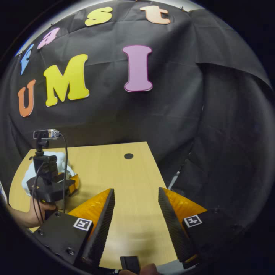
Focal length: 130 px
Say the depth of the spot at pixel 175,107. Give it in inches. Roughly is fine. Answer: 31 inches
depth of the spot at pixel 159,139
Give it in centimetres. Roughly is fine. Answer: 89 centimetres
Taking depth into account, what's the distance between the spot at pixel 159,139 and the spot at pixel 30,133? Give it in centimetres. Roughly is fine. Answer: 96 centimetres
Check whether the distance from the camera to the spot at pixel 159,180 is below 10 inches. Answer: no
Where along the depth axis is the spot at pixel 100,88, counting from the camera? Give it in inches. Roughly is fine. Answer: 27 inches
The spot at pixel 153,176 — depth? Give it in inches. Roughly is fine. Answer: 23 inches
